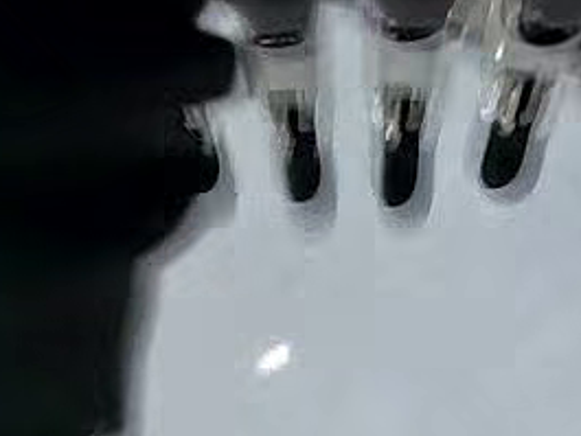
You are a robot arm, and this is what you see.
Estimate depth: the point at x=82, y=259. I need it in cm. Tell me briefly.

The range from the camera to the point at x=82, y=259 is 6.7 centimeters.

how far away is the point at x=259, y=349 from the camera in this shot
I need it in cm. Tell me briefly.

From the viewpoint of this photo, the point at x=259, y=349 is 66.5 centimeters away.

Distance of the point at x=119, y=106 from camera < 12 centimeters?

yep

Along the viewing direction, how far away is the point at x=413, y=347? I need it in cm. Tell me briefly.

The camera sees the point at x=413, y=347 at a depth of 56.0 centimeters.

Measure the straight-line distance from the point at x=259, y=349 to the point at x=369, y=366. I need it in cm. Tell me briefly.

The Euclidean distance from the point at x=259, y=349 to the point at x=369, y=366 measures 12.7 centimeters.

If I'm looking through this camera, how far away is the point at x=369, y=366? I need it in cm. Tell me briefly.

The point at x=369, y=366 has a depth from the camera of 58.5 centimeters.

